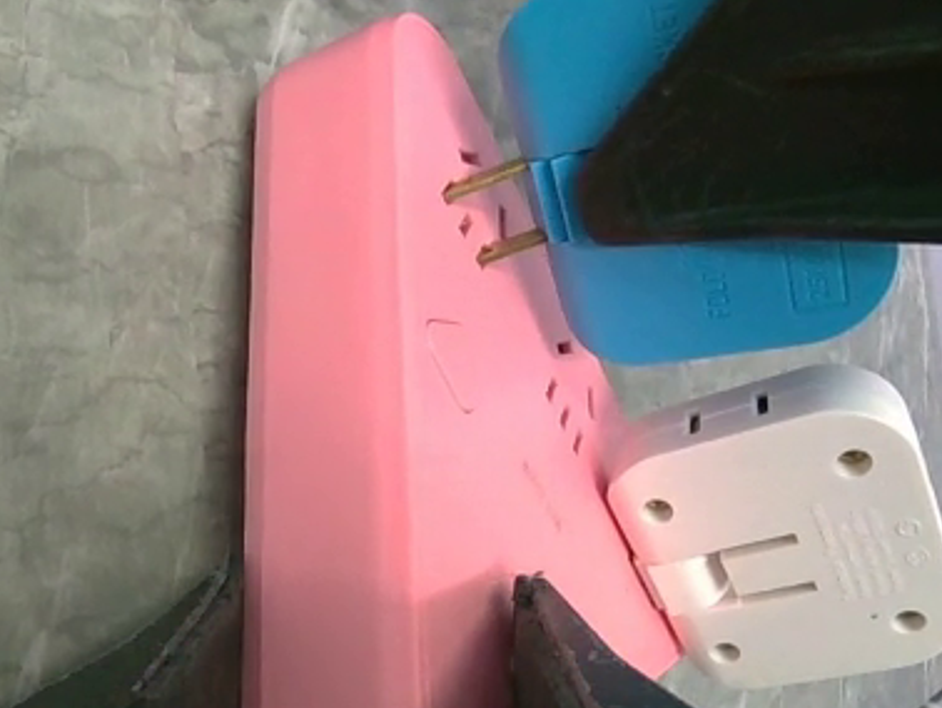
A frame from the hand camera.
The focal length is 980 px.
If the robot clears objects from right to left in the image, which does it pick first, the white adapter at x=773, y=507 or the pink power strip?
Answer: the white adapter
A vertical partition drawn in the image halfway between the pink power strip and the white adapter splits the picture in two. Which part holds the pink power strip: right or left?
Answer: left
